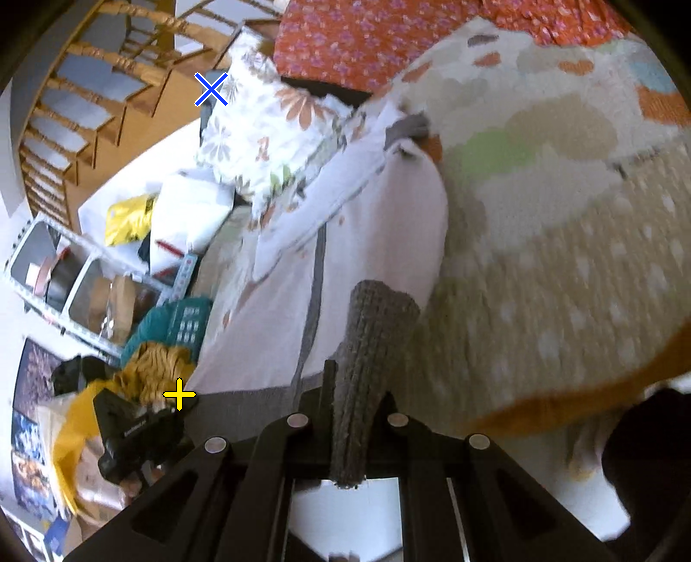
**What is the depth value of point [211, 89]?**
approximately 59.5 cm

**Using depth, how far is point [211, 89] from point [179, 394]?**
approximately 95.3 cm

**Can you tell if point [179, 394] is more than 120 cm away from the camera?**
no

